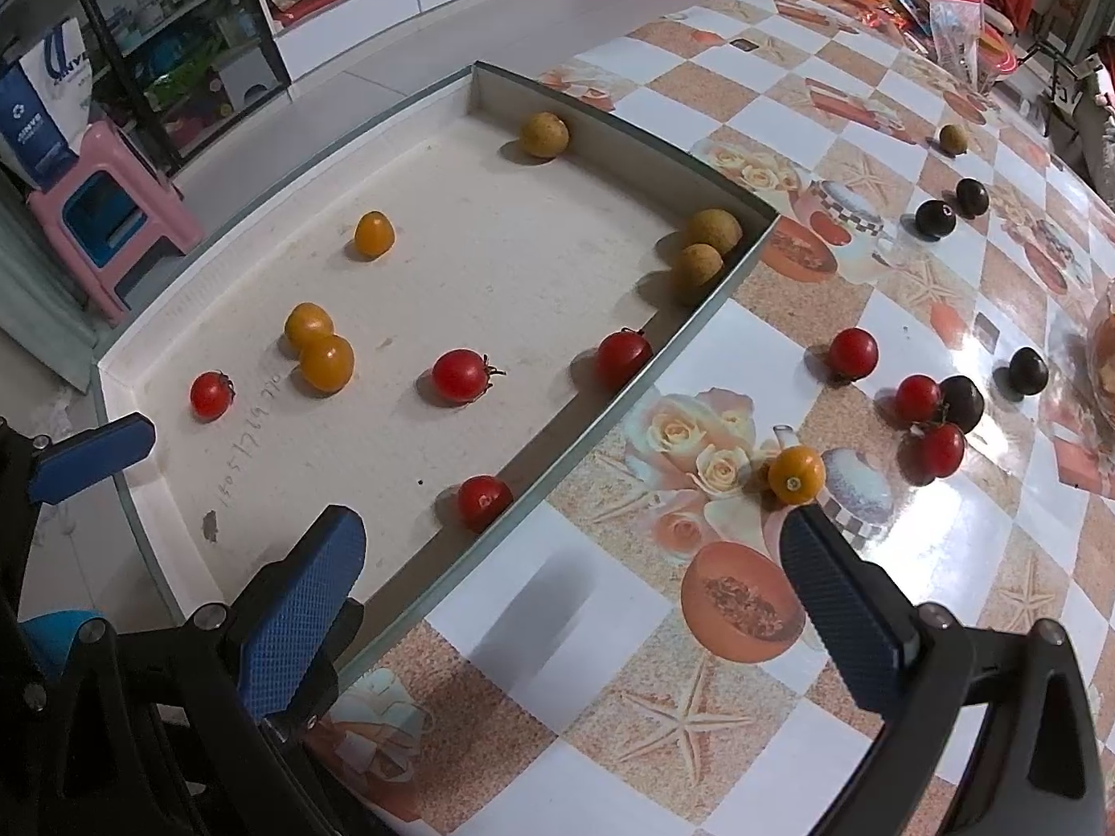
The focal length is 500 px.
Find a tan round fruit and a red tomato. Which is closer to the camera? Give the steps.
Tan round fruit: at (714, 228), depth ~ 20.4 cm
Red tomato: at (482, 497), depth ~ 15.3 cm
Depths: 15.3 < 20.4
Closer to the camera: red tomato
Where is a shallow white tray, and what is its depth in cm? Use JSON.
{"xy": [518, 261], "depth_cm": 22.1}
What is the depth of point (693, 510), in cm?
17.4
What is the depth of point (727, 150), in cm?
26.7
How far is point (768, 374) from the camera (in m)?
0.199
